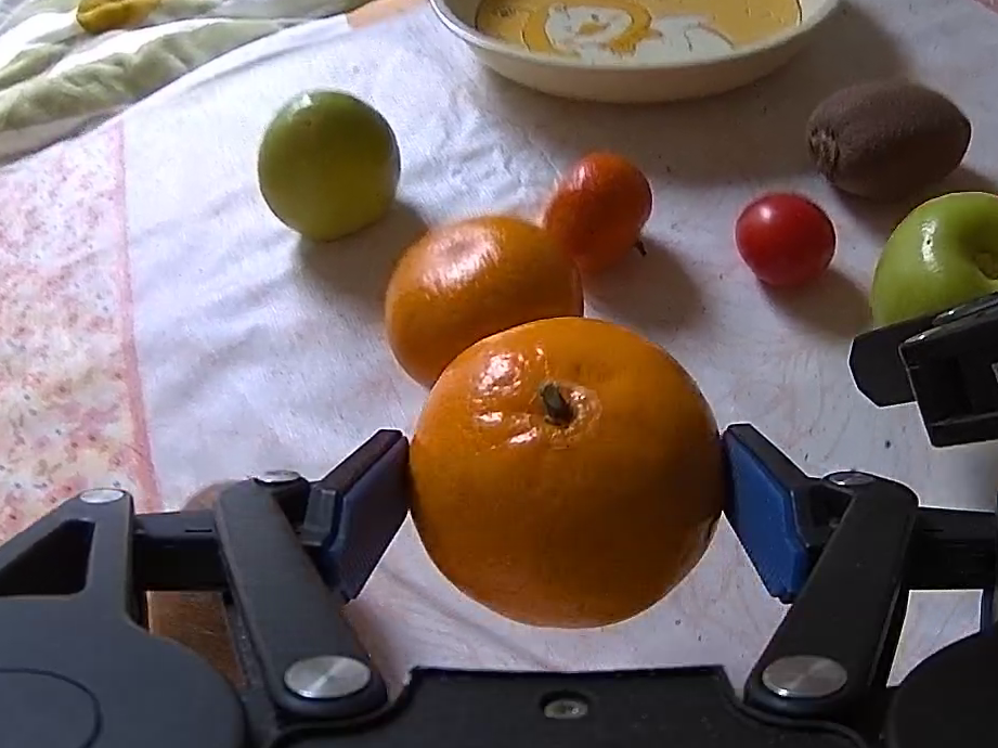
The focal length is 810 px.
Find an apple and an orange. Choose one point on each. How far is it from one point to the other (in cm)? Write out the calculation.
Apple: pixel (967, 245), depth ≈ 17.6 cm
Orange: pixel (564, 450), depth ≈ 12.5 cm
Gap in the image plane ≈ 10.1 cm
Depth gap = 17.6 - 12.5 = 5.1 cm
Straight-line distance = sqrt(gap in the image plane^2 + depth gap^2) = sqrt(10.1^2 + 5.1^2) = 11.3 cm
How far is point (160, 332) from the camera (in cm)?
27.5
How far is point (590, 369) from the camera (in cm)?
13.4
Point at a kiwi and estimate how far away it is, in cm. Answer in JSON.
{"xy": [882, 142], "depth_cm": 27.0}
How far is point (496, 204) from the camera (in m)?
0.307
